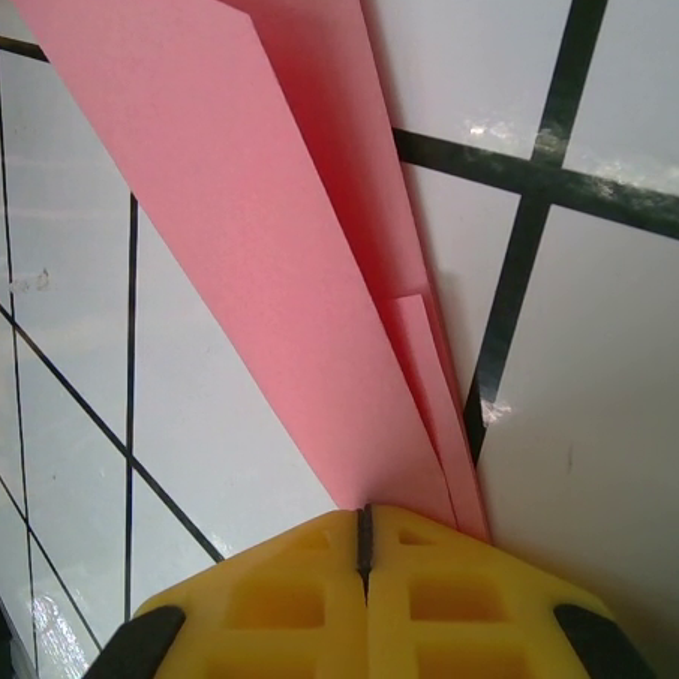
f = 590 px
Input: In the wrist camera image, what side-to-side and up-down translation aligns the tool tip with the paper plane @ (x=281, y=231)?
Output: 1.3 cm to the left, then 4.6 cm up
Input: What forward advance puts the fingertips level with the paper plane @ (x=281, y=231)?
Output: 1.7 cm
